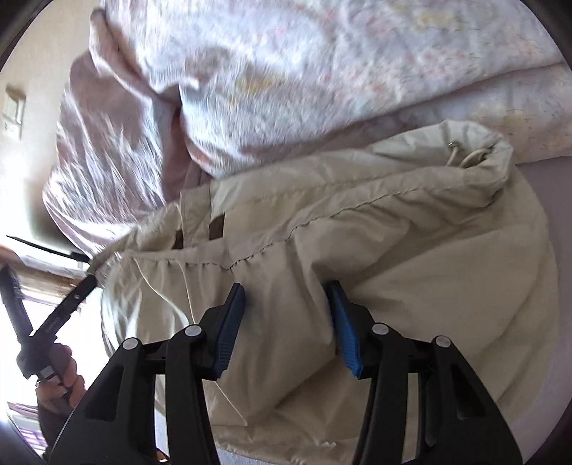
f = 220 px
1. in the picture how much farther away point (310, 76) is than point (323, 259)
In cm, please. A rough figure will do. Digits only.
5
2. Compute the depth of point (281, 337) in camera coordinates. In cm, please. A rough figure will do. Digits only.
11
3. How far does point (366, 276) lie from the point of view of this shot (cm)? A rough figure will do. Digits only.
13
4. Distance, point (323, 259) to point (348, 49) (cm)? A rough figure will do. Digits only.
18
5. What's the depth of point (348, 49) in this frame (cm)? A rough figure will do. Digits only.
14
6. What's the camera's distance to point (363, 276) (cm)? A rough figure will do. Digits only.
13
